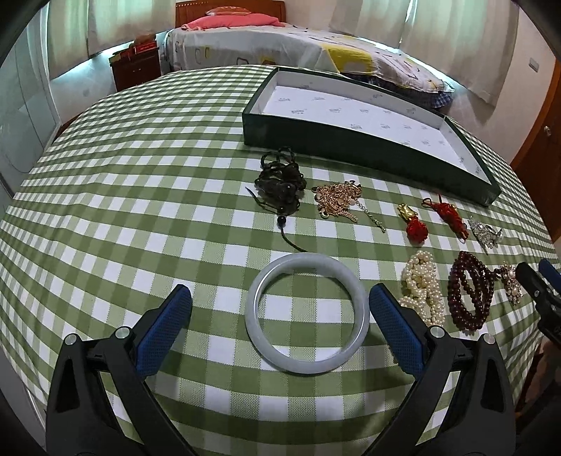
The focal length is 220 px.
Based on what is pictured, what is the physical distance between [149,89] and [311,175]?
1.322ft

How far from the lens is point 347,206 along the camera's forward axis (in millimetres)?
162

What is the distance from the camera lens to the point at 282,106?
0.258 meters

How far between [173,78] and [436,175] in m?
0.512

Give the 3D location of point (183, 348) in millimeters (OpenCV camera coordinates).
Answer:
(-52, 66, 95)

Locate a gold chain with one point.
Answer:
(338, 198)

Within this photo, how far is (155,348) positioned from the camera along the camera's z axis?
0.216ft

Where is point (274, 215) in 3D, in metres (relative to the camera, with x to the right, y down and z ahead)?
(-0.005, -0.008, 0.152)

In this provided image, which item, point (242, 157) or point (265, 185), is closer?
point (265, 185)

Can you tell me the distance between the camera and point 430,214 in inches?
6.72

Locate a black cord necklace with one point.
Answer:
[281, 184]

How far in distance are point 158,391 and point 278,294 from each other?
0.092 m

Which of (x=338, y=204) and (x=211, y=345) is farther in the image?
(x=338, y=204)

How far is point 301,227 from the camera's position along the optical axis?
0.486ft

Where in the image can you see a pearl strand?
[423,288]

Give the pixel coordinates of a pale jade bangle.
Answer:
[308,313]

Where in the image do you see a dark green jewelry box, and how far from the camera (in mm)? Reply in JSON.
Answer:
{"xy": [372, 144], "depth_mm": 173}

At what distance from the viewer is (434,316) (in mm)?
110

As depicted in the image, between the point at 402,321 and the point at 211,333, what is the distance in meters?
0.095

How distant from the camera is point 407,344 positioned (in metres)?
0.066

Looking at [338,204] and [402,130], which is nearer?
[338,204]

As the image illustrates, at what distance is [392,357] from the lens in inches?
3.90

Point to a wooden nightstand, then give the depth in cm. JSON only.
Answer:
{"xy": [135, 68], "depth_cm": 117.4}
